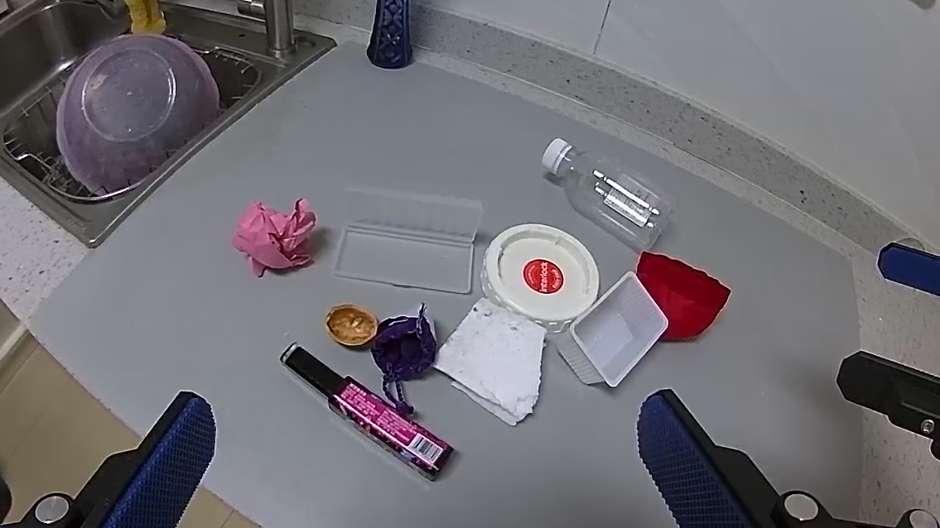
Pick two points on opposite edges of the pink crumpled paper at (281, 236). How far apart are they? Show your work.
Physical span ≈ 6.1 cm
Edge pixels: (232, 241), (312, 234)
Span in pixels = √((312 − 232)² + (241 − 234)²) = 80 px
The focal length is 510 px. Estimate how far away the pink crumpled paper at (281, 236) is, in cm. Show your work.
Depth = focal length × physical span / span in pixels = 510 × 6.1 / 80 = 38.9 cm
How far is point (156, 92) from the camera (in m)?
0.466
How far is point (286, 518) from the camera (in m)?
0.274
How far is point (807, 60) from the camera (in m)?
0.397
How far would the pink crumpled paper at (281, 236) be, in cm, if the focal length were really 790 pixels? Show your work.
Depth = focal length × physical span / span in pixels = 790 × 6.1 / 80 = 60.2 cm
